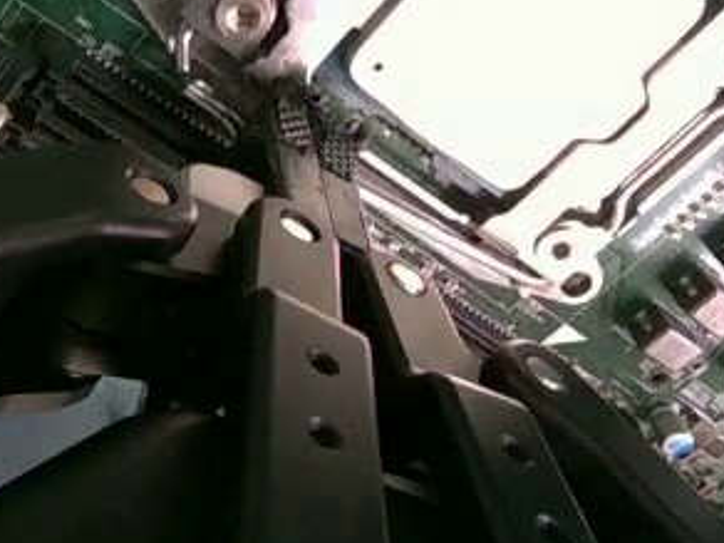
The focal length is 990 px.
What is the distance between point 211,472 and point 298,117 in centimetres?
7.5

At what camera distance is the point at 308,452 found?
82 mm

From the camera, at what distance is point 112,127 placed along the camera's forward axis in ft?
0.509

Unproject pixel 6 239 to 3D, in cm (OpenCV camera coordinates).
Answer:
(-3.4, -0.3, 9.1)

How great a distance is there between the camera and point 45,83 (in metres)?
0.134

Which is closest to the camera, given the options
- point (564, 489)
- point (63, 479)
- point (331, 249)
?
point (63, 479)

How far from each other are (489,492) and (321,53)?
78 mm

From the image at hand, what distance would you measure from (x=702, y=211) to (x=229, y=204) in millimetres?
94

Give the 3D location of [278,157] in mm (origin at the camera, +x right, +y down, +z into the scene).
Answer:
(-12, -16, 139)

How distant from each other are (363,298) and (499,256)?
0.193 ft

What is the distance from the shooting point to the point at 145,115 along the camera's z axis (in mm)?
151

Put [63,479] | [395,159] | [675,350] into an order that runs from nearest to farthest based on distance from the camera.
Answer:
1. [63,479]
2. [395,159]
3. [675,350]

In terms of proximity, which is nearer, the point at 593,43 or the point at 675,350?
the point at 593,43

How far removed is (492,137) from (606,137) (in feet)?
0.061

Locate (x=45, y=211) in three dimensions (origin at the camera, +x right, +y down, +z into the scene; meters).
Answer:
(-0.032, -0.006, 0.098)

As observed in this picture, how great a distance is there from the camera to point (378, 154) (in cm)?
16.4

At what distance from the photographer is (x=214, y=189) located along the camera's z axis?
128mm

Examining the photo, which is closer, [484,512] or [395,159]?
[484,512]

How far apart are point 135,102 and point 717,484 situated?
0.152 meters

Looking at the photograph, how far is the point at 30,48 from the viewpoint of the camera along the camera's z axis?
0.134 m

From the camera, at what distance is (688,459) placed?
8.59 inches

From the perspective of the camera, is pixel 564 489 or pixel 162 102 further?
pixel 162 102

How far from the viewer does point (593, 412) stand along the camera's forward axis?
123mm
